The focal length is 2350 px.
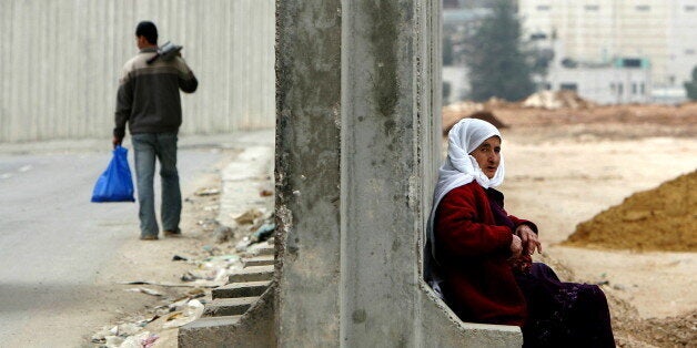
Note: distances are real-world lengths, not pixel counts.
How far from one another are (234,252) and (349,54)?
10.6 m

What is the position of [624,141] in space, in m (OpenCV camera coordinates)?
(8.19, -0.97, 69.68)

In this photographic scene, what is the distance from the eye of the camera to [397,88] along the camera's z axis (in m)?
8.55

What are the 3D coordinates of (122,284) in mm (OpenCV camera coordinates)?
(-1515, 741, 15745)

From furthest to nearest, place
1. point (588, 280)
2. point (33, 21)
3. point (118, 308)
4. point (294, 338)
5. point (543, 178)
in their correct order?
point (33, 21) → point (543, 178) → point (588, 280) → point (118, 308) → point (294, 338)

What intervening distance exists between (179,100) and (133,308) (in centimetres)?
619

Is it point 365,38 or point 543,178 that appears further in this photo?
point 543,178

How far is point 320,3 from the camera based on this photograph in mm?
8257

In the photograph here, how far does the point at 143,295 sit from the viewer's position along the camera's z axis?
15.1 m

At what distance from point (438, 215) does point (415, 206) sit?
52cm

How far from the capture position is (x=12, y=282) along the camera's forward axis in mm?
15622

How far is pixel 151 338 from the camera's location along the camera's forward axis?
1218 centimetres

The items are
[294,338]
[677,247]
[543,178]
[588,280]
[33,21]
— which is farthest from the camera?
[33,21]

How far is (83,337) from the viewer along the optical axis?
40.6ft

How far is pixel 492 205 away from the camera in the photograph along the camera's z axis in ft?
31.1

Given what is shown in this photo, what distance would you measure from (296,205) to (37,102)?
4690 centimetres

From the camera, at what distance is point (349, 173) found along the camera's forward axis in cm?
861

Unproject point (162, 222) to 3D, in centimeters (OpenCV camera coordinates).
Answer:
(-164, 43, 2071)

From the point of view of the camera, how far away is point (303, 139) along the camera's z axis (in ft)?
27.1

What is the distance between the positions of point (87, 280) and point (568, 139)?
189ft

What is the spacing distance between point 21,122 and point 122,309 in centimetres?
4017

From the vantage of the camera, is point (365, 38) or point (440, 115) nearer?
point (365, 38)

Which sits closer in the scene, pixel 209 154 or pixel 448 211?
pixel 448 211
